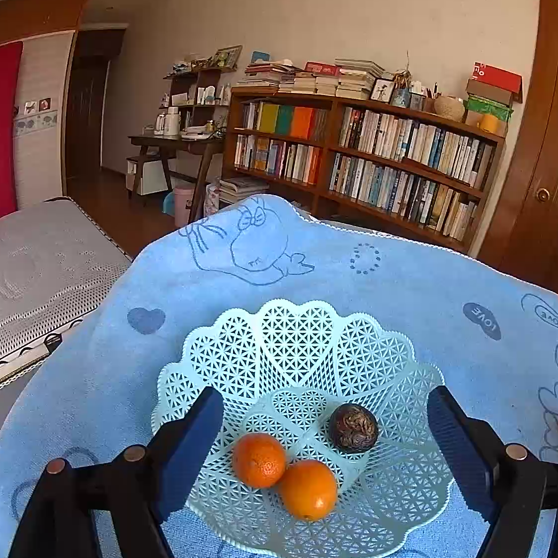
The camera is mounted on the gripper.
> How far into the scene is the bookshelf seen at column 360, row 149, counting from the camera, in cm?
~137.9 cm
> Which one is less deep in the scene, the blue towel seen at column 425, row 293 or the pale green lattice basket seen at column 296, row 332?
the pale green lattice basket
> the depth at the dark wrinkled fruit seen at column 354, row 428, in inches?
~8.7 in
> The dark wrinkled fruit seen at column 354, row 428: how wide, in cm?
~4.0 cm
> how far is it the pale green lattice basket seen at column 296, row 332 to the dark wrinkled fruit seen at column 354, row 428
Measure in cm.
~10.3 cm
